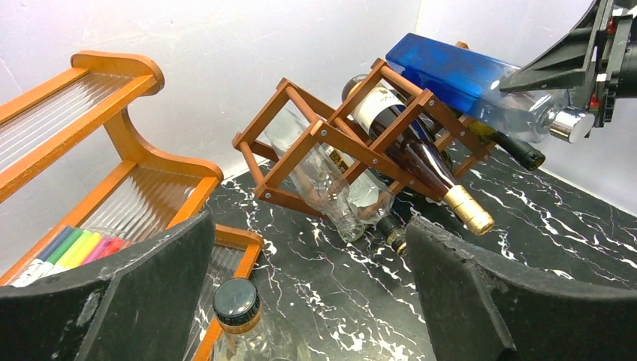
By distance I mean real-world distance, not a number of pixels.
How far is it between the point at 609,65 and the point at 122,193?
22.03 inches

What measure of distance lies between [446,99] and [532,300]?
43.8cm

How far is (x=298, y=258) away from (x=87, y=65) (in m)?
0.371

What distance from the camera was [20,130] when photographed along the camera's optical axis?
10.86 inches

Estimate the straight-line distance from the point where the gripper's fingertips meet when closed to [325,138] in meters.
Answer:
0.243

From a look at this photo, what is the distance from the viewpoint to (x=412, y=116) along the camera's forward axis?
42.9 centimetres

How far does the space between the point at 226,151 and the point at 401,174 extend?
0.349m

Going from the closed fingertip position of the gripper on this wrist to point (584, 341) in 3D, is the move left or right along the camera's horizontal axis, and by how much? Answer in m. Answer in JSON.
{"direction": "right", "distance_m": 0.048}

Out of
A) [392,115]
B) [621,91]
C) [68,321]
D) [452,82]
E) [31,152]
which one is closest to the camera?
[68,321]

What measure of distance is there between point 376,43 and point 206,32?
1.336ft

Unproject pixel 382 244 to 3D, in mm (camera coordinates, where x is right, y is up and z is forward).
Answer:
(114, -98, 531)

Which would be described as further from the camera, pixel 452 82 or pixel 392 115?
pixel 392 115

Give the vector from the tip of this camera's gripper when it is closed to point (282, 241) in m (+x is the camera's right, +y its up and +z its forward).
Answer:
(-0.048, -0.078, 0.389)

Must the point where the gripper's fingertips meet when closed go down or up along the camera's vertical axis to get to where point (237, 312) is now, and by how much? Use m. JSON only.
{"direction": "down", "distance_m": 0.058}

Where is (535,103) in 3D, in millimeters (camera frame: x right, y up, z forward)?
(243, 88, 351)

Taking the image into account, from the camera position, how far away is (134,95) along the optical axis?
0.320m

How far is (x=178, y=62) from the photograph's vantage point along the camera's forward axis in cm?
50.4

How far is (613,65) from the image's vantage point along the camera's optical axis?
0.312 meters

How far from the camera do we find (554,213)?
570 millimetres

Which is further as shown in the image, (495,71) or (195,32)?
(195,32)

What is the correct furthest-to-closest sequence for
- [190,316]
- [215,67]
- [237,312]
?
[215,67], [237,312], [190,316]

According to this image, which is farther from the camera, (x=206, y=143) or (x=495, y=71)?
(x=206, y=143)

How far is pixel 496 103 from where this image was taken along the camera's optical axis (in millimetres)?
384

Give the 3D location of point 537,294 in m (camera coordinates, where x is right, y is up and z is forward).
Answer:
(0.043, -0.021, 0.061)

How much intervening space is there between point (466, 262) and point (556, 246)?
561 millimetres

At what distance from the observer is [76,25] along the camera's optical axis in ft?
1.331

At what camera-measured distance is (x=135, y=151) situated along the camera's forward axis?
42.7 centimetres
